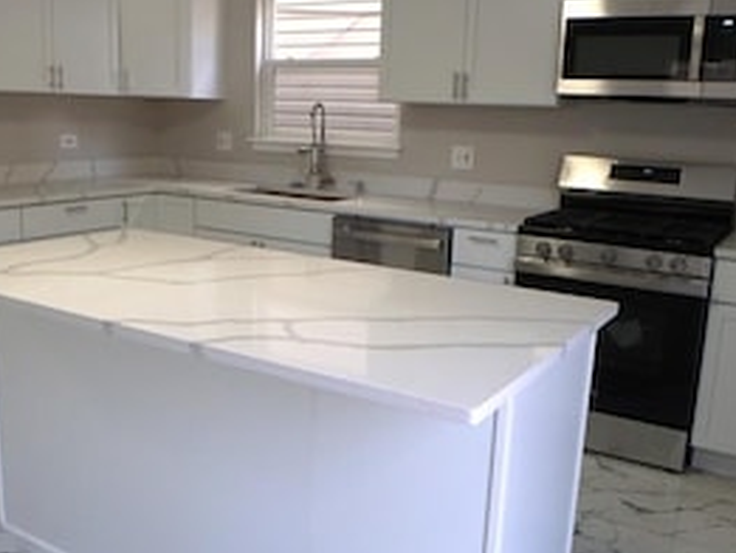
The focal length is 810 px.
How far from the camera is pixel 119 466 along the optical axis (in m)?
2.20

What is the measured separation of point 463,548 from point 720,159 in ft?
8.14

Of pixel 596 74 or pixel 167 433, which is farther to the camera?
pixel 596 74

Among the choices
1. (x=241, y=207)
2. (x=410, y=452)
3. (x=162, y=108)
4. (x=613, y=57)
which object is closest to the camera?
(x=410, y=452)

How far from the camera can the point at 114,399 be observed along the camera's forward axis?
2159mm

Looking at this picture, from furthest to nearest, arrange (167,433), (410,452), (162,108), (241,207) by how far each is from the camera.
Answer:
(162,108), (241,207), (167,433), (410,452)

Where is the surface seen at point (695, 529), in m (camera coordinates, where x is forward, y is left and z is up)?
(2.78, -1.11, -0.86)

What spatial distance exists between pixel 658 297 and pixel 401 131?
5.60 ft

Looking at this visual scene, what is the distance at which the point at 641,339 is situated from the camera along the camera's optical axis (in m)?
3.20

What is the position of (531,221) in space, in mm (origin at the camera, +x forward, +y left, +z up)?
(3431, -687, 234)

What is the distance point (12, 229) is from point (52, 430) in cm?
171

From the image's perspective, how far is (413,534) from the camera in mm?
1737

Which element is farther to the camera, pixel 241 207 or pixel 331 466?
pixel 241 207

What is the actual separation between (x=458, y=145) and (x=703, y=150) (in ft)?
3.83

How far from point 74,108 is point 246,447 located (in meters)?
3.33

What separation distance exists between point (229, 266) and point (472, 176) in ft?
6.79

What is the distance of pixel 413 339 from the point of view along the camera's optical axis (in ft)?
5.48

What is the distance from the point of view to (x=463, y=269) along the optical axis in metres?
3.60

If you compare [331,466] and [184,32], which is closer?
[331,466]

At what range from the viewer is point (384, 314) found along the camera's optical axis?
6.14 feet

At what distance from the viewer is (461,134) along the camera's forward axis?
4.11m

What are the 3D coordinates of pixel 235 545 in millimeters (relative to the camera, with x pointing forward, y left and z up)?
(2024, 338, -679)

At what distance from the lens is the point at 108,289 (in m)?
2.03
